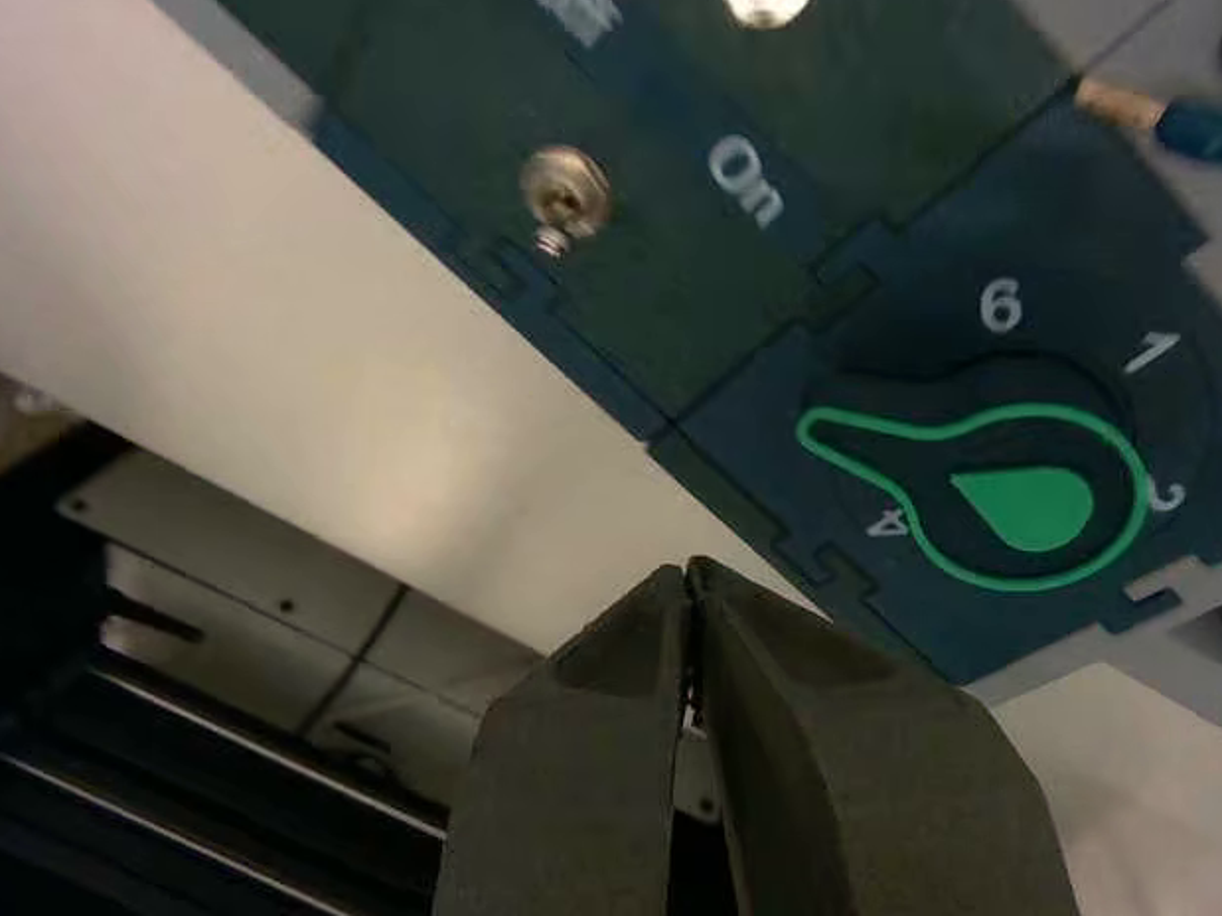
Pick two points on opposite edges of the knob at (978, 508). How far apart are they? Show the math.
True size ≈ 4.3 cm
Edge pixels: (962, 371), (988, 589)
Size in the image = sqrt((988 - 962)^2 + (589 - 371)^2) = 220 px
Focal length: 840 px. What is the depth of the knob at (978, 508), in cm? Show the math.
Distance from the camera = focal length * true size / size in the image = 840 * 4.3 / 220 = 16.4 cm
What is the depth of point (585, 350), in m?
0.184
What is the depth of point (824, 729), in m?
0.079
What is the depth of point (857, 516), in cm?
18.9
